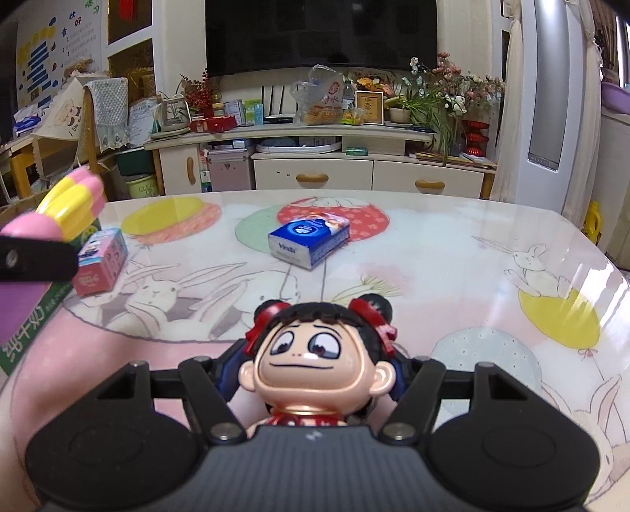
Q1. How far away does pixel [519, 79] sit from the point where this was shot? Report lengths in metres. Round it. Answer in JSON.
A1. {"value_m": 0.73}

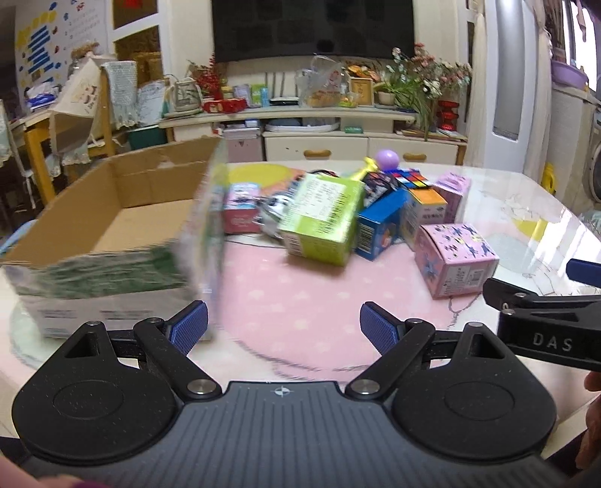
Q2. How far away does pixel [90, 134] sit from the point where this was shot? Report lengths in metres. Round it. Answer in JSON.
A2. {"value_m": 1.14}

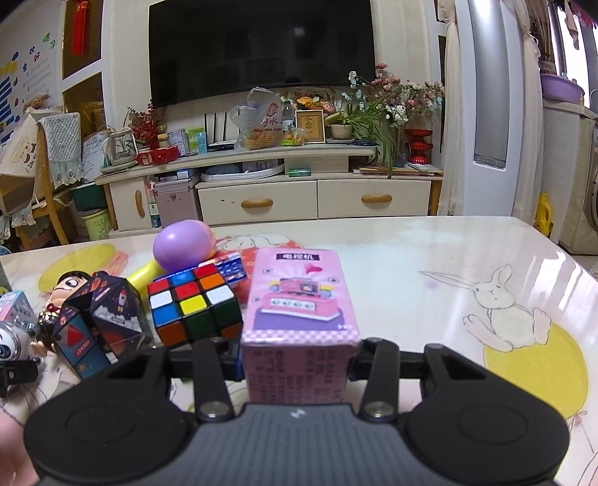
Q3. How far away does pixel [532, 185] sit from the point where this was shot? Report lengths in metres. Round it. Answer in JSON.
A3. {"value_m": 0.80}

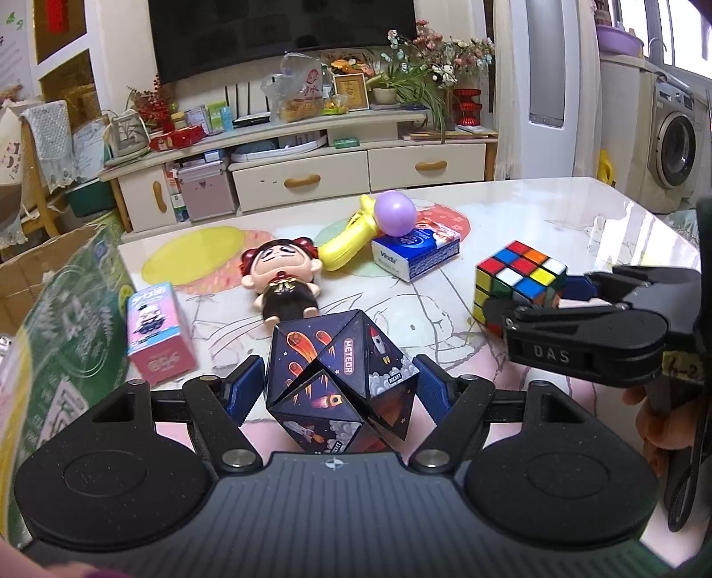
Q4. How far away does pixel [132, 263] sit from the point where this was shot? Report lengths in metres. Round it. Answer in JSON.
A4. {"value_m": 0.36}

